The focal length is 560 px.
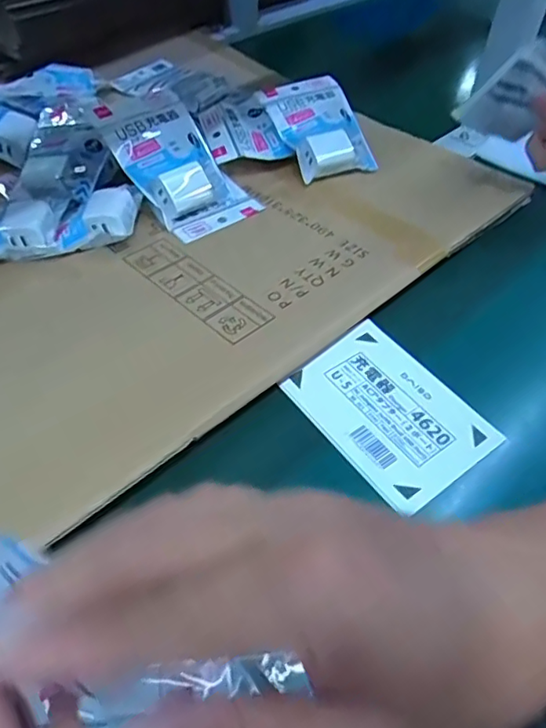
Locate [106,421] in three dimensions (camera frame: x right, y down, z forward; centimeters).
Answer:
(-15.0, 5.2, 50.3)

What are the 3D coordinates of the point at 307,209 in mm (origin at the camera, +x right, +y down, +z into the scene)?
(35, -156, 565)

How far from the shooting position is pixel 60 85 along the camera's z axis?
64.5cm

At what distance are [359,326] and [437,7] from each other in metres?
1.453

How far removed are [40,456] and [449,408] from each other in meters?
0.337

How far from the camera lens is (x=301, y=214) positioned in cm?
55.8

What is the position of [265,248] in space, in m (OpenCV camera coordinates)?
(-0.007, -0.106, 0.512)

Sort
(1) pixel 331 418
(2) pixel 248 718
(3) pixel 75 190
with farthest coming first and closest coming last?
(3) pixel 75 190 > (1) pixel 331 418 > (2) pixel 248 718

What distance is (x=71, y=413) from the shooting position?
19.47 inches

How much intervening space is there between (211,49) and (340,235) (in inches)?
18.49

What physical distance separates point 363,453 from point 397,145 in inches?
17.69

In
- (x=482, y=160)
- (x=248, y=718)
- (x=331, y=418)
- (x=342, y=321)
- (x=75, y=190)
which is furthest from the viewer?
(x=482, y=160)

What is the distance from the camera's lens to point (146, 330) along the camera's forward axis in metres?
0.515

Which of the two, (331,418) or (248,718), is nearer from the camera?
(248,718)

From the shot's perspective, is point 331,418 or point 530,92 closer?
point 331,418

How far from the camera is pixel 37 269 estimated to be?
0.495 metres

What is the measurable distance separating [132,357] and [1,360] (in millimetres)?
109

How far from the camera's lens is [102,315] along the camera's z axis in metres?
0.510

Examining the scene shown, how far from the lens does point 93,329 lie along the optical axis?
50.8 cm

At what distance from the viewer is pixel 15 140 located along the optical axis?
1.923ft

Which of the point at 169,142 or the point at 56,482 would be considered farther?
the point at 169,142

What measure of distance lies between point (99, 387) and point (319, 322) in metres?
0.207

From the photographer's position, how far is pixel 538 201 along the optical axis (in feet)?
2.022
